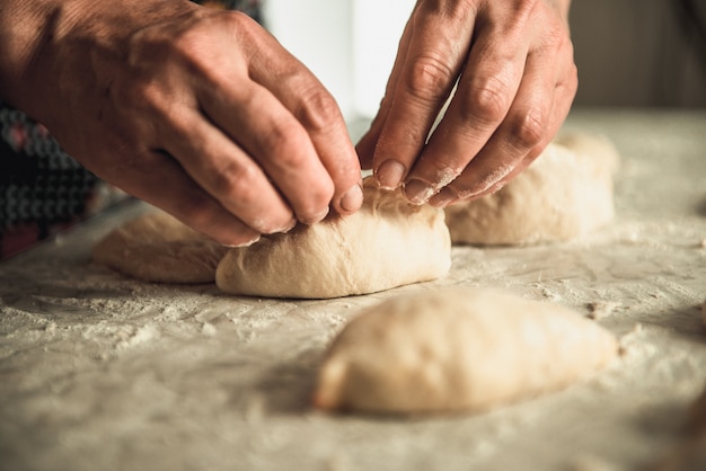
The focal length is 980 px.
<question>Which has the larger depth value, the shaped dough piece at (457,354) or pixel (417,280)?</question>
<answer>Pixel (417,280) is farther.</answer>
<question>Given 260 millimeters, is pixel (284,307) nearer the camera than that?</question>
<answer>No.</answer>
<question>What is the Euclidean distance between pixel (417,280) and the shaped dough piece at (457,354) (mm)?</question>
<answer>Estimated: 127 millimeters.</answer>
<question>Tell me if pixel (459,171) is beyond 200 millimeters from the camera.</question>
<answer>Yes.</answer>
